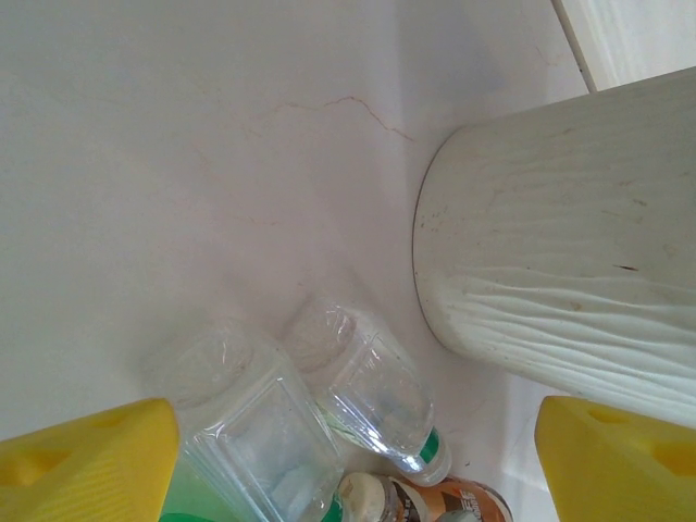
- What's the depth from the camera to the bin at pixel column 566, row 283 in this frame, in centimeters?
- 24.5 centimeters.
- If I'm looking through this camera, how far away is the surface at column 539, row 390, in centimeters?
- 52.5 centimeters.
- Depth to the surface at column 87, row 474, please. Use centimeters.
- 6.5 centimeters.
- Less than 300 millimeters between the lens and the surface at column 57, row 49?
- Yes.
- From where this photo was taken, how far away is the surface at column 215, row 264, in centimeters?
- 22.4 centimeters.
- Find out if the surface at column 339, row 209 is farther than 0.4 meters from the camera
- No.
